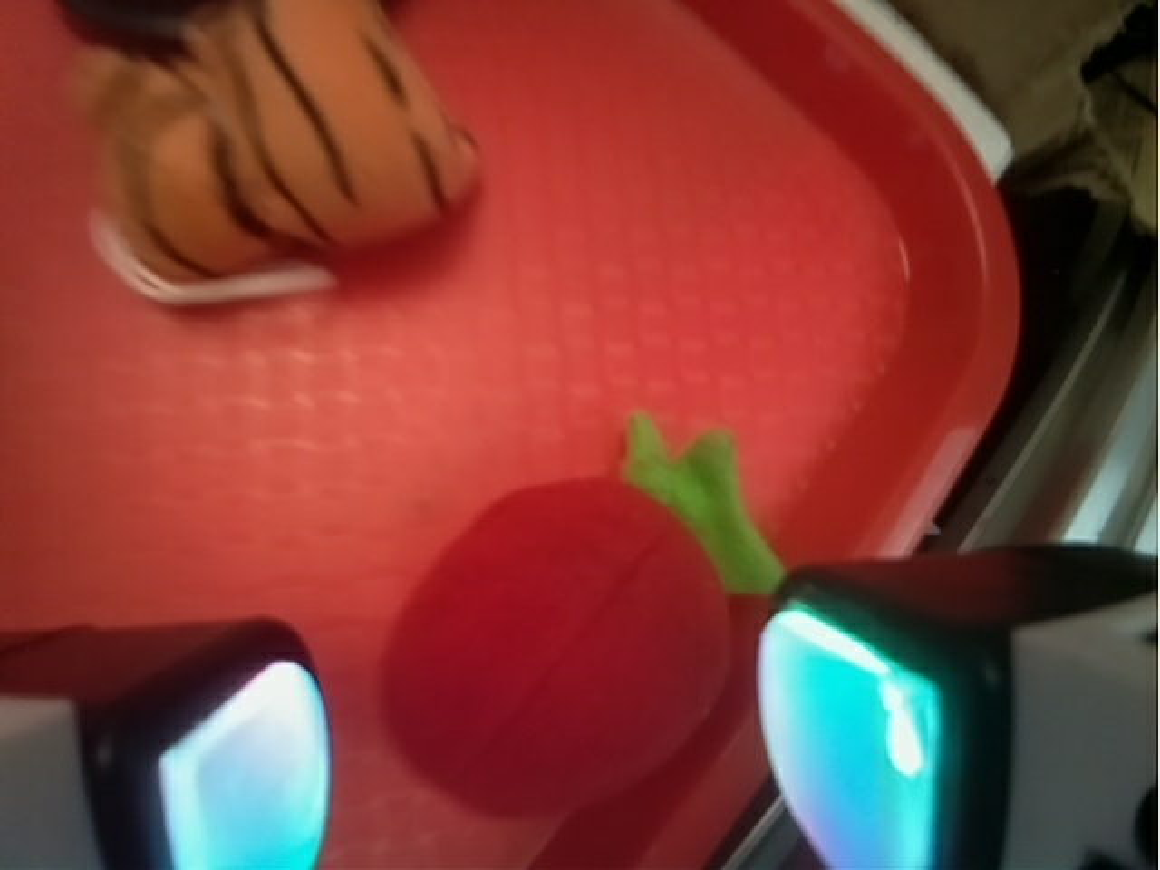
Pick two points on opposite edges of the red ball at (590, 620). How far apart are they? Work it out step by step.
Real span ≈ 4.9 cm
Endpoints: (432, 780), (684, 527)
Apparent span = √((684 - 432)² + (780 - 527)²) = 357 px
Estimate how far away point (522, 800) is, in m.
0.076
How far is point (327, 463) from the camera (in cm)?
11.0
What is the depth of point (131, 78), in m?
0.081
